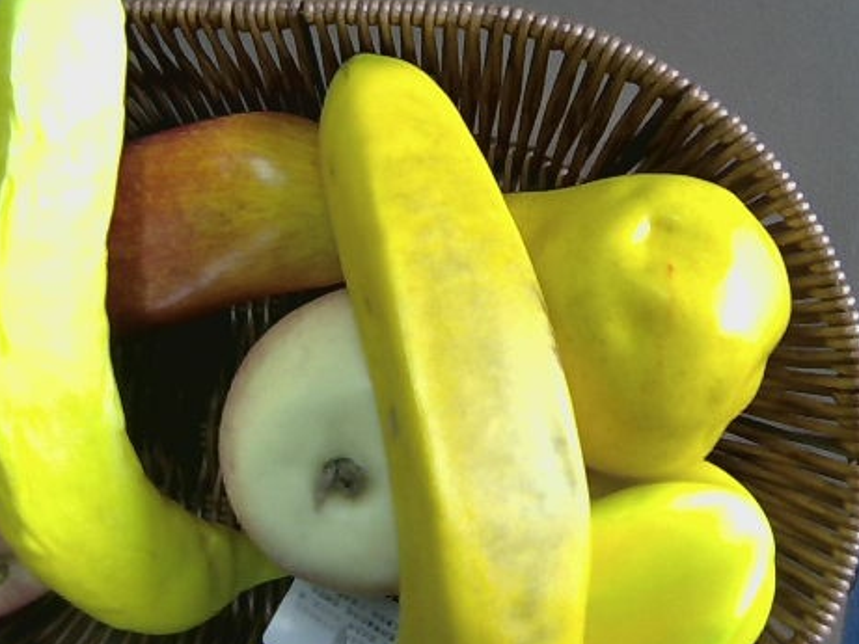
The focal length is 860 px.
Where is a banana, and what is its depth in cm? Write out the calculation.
Position in the image: (472, 397)
Edges: (372, 375), (554, 347)
Span in pixels = √((554 − 372)² + (375 − 347)²) = 184 px
Real span ≈ 4.0 cm
Depth = focal length × real span ÷ span in pixels = 860 × 4.0 ÷ 184 = 18.7 cm
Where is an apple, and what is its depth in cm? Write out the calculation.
Position in the image: (302, 456)
Edges: (277, 323), (327, 586)
Span in pixels = √((327 − 277)² + (586 − 323)²) = 268 px
Real span ≈ 6.6 cm
Depth = focal length × real span ÷ span in pixels = 860 × 6.6 ÷ 268 = 21.2 cm
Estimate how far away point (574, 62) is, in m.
0.23
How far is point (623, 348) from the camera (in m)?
0.19
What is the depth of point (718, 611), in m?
0.20
